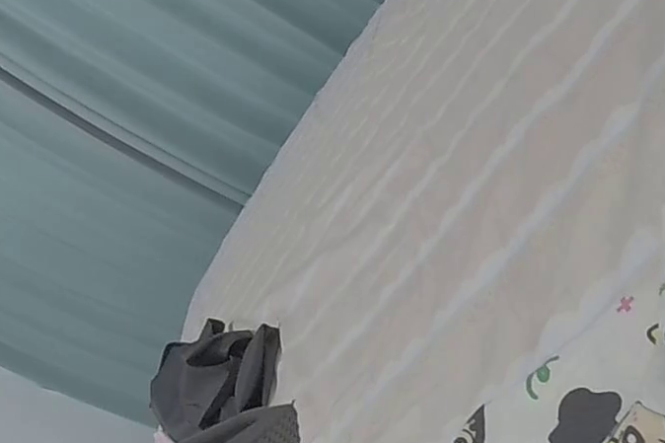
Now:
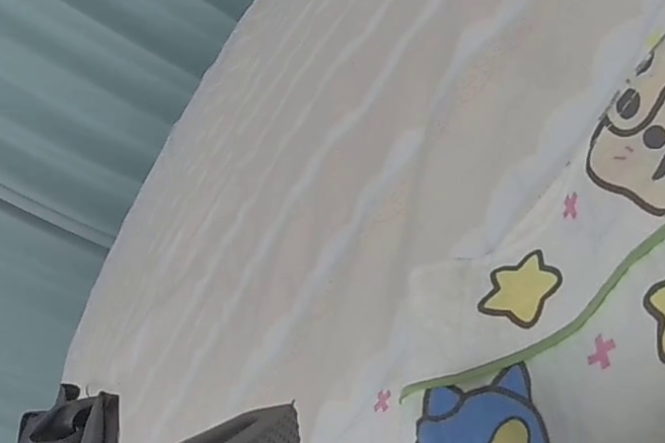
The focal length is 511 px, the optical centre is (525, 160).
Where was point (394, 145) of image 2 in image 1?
[608, 116]
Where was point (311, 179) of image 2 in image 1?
[516, 141]
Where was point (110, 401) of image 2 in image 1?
[270, 333]
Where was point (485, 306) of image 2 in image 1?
out of view
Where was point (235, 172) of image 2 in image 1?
[415, 134]
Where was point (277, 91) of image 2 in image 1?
[456, 66]
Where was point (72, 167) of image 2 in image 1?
[211, 126]
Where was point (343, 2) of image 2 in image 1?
out of view
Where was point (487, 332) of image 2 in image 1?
out of view
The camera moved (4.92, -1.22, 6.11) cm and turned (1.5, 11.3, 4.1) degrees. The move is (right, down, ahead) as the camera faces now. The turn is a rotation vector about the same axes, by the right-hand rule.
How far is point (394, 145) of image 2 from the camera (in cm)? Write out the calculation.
Match in image 1: (608, 116)
Lens distortion: small
Corrected for the turn = (608, 116) rotated by (-1.5, -11.3, -4.1) degrees = (504, 128)
Disparity in x = 504 - 394 = 110 px
Pixels from centre = 504 - 525 = -21 px
Depth = (focal length * move right - pixels from centre * move ahead) / disparity = (511 * 4.92 - (-21) * 6.11) / 110 = (2514.12 - (-128.31)) / 110 = 2642.43 / 110 = 24.0 cm
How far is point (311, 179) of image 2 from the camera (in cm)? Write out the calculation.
Match in image 1: (516, 141)
Lens distortion: too large to triangulate
Depth by eye: about 28.7 cm
